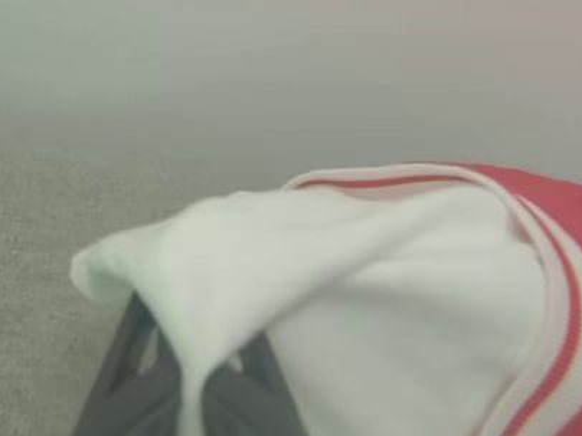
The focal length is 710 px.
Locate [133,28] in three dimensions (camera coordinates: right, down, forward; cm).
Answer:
(-8.2, -9.9, 36.1)

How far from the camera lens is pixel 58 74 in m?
0.372

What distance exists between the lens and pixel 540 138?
41.0cm

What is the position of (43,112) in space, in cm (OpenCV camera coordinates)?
(-13.7, -5.9, 38.3)

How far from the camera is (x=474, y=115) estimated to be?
400mm

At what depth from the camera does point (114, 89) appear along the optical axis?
380 mm

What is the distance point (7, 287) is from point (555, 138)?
12.46 inches

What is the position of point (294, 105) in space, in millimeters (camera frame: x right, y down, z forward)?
(1, -62, 390)

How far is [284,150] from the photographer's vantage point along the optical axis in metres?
0.407

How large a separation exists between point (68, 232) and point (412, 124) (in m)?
0.230

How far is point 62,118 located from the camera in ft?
1.269

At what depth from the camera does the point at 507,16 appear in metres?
0.365

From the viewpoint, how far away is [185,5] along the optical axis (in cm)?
35.4

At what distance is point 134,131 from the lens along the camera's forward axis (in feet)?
1.298
